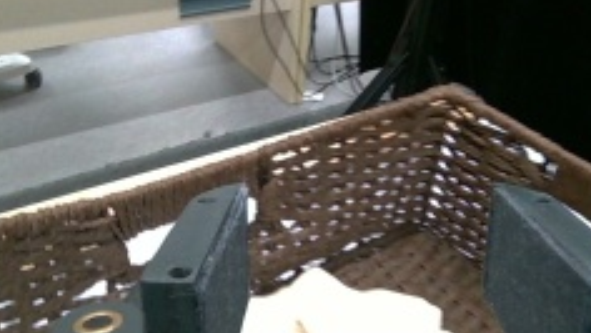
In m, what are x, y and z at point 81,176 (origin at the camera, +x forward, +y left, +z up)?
(1.474, 0.572, -0.028)

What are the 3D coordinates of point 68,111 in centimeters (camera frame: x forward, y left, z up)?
(174.1, 71.0, 17.1)

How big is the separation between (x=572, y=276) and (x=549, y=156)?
26.3 centimetres

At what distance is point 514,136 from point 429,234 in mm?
112

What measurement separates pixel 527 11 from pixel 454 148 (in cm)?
124.5

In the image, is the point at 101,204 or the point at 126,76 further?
the point at 126,76

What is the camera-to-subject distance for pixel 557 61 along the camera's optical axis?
1396 millimetres

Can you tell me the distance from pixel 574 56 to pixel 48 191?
54.32 inches

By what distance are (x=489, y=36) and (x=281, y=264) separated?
1.42 meters

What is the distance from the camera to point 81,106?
1772 millimetres

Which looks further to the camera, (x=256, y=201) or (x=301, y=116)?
(x=301, y=116)

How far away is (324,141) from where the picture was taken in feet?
1.07

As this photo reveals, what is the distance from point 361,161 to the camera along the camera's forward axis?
0.35m

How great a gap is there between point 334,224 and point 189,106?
150.3cm

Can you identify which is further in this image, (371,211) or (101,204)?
(371,211)

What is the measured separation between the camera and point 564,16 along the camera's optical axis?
4.425ft

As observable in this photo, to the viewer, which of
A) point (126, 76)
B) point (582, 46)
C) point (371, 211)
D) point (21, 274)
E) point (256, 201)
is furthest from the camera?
point (126, 76)

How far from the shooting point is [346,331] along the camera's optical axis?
30.7 centimetres

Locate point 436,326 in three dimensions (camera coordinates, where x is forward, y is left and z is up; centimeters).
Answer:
(32.8, -8.8, -9.9)

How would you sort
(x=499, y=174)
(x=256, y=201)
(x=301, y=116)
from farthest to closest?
(x=301, y=116) → (x=499, y=174) → (x=256, y=201)

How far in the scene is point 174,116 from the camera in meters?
1.75

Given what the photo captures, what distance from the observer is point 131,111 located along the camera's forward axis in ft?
5.78

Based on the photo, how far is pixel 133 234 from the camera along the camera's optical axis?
0.28m
